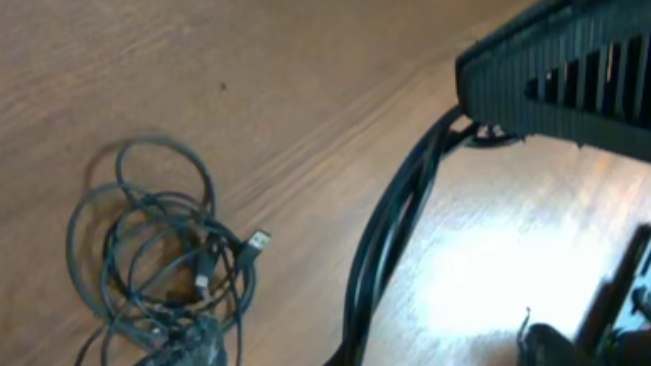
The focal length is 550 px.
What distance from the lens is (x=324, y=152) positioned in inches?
19.76

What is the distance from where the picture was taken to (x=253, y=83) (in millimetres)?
498

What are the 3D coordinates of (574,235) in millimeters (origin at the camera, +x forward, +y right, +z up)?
(594, 280, -59)

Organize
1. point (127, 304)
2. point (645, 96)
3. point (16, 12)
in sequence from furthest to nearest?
1. point (16, 12)
2. point (127, 304)
3. point (645, 96)

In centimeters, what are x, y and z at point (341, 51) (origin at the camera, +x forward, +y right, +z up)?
(54.8, 1.7, 13.2)

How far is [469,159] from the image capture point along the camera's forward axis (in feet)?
1.864

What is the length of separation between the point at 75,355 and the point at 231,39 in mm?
283

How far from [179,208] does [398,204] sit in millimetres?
324

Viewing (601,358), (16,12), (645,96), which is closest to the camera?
(645,96)

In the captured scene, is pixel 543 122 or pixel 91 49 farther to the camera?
pixel 91 49

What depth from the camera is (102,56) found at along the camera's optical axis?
453mm

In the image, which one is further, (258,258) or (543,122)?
(258,258)

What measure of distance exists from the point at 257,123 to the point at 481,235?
0.808 ft

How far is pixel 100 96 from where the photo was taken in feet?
1.449

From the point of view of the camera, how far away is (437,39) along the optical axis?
607 mm

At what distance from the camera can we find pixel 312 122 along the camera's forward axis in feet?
1.666

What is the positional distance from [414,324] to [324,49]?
0.274 m

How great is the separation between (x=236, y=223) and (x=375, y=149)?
15.4 cm

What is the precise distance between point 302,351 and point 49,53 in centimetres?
30.1

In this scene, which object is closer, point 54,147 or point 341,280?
point 54,147

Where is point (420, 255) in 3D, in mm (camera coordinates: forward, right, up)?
(507, 89, -67)

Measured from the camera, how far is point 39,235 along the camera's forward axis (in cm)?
39.5

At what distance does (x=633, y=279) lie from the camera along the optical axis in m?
0.574
